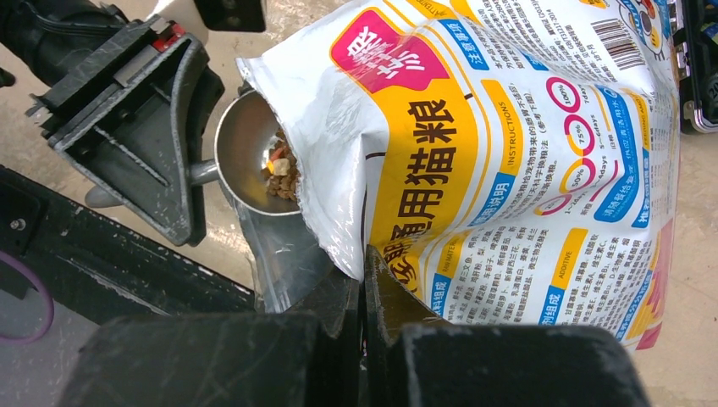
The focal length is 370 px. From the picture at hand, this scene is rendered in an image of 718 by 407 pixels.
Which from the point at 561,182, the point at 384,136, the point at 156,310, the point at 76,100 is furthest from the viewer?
the point at 156,310

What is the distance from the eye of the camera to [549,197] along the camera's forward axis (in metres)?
0.163

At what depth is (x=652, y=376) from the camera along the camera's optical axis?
0.333m

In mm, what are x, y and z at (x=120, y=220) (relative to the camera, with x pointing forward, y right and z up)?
(409, -275, -13)

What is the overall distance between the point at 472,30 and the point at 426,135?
6.8 centimetres

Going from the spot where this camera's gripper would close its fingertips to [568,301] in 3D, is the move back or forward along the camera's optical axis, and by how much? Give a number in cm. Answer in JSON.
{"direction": "forward", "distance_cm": 3.6}

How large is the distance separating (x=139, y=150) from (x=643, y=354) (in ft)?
1.446

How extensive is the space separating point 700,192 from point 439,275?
31.1 centimetres

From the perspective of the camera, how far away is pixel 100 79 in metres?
0.203

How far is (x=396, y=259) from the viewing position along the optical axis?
0.522ft

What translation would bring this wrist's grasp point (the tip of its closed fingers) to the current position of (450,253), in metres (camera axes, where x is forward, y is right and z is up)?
(0.026, 0.042, 0.005)

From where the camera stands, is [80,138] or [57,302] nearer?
[80,138]

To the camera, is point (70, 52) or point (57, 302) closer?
point (70, 52)

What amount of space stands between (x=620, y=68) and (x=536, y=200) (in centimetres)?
9.1

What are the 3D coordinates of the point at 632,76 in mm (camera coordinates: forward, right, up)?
(185, 136, 67)

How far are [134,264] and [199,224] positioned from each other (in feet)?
0.772

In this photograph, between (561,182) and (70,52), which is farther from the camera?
(70,52)

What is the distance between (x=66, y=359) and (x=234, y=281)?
8.63 inches

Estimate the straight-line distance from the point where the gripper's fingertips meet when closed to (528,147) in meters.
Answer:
0.085

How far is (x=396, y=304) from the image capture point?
0.290 feet

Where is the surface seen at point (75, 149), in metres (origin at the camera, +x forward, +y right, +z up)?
(0.202, -0.161, 0.033)

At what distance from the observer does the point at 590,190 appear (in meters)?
0.167

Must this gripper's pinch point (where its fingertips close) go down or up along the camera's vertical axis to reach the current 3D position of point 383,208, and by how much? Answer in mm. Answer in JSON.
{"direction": "up", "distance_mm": 26}

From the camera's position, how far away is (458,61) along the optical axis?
15.3 centimetres

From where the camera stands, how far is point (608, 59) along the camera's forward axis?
0.614 ft

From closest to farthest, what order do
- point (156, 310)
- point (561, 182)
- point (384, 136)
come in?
point (384, 136), point (561, 182), point (156, 310)

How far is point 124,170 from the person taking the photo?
0.216 m
